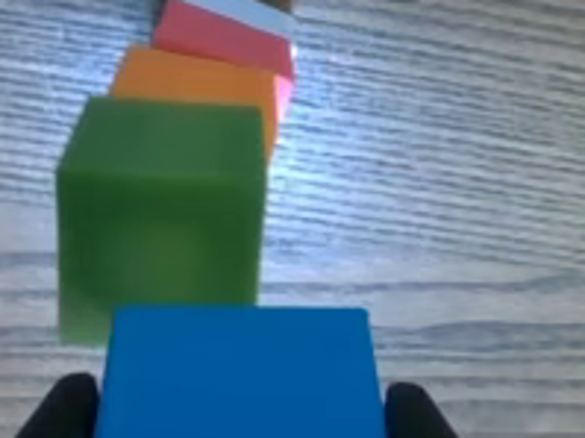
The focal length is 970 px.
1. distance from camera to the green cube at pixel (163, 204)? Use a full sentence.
The green cube at pixel (163, 204) is at a depth of 0.123 m.
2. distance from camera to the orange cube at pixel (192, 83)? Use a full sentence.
The orange cube at pixel (192, 83) is at a depth of 0.153 m.
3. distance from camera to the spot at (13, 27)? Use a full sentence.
The spot at (13, 27) is at a depth of 0.212 m.
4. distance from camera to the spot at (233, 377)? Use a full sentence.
The spot at (233, 377) is at a depth of 0.091 m.
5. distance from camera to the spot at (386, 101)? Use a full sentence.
The spot at (386, 101) is at a depth of 0.223 m.
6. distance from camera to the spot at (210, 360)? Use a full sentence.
The spot at (210, 360) is at a depth of 0.093 m.
